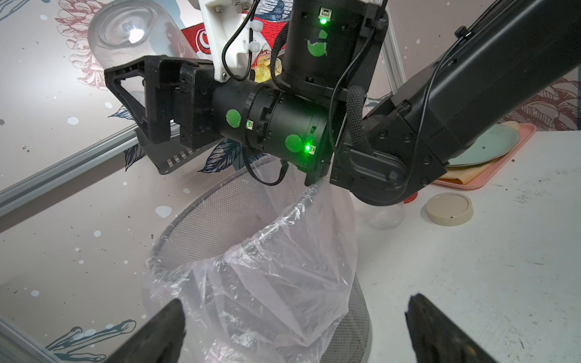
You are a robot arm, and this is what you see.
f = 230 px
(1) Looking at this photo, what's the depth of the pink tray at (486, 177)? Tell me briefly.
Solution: The camera is 493 millimetres from the pink tray at (486, 177).
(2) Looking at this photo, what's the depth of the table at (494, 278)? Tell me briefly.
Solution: The camera is 336 millimetres from the table at (494, 278).
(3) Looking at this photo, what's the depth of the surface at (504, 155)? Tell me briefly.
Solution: The camera is 515 millimetres from the surface at (504, 155).
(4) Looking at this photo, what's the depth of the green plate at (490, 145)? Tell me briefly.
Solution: The camera is 557 millimetres from the green plate at (490, 145).
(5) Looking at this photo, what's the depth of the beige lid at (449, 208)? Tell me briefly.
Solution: The camera is 460 millimetres from the beige lid at (449, 208).
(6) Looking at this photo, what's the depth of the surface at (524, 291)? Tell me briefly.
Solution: The camera is 307 millimetres from the surface at (524, 291).
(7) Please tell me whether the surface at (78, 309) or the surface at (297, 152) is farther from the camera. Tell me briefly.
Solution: The surface at (78, 309).
